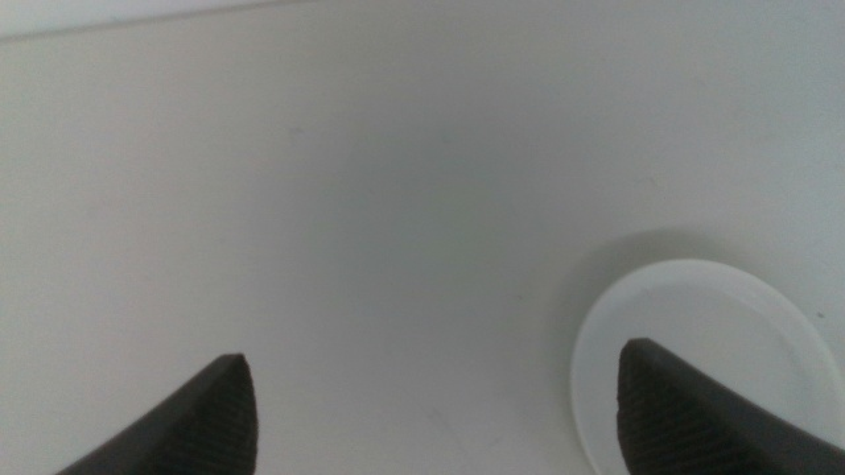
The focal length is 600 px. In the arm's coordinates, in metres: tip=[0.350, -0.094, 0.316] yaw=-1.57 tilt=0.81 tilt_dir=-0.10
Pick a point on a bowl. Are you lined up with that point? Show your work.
Bowl: pixel (687, 317)
Spot straight below the gripper: (396, 471)
Offset right in the image ≈ 0.211 m
Offset up in the image ≈ 0.096 m
Image right, in the arm's axes = (cos(yaw), sin(yaw)) = (cos(-1.57), sin(-1.57)) = (0.001, -1.000)
Image up, in the arm's axes = (-sin(yaw), cos(yaw)) = (1.000, 0.001)
Move = offset right × image right + offset up × image up = 0.211 × (0.001, -1.000) + 0.096 × (1.000, 0.001) = (0.096, -0.211) m
New position = tip + move = (0.350, -0.094) + (0.096, -0.211) = (0.446, -0.305) m
Length of the move = √(0.096² + (-0.211)²) = 0.232 m
Lined up (within 0.02 m)? 0.232 ≥ 0.02, so no
